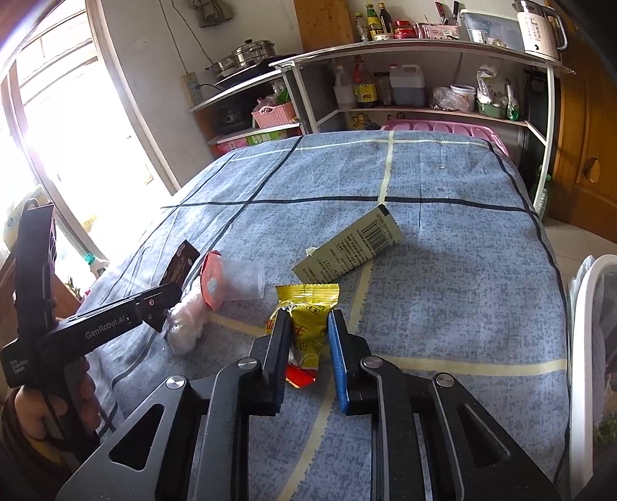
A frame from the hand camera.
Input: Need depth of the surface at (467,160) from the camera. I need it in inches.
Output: Looks like 9.3 inches.
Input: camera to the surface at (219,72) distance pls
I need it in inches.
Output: Approximately 42.4 inches.
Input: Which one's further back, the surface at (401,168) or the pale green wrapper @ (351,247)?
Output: The surface at (401,168) is further.
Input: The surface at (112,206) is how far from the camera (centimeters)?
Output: That's 212.5 centimeters.
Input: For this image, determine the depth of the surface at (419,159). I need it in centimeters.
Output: Around 26.2 centimeters.
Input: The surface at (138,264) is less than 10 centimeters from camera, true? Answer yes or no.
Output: No
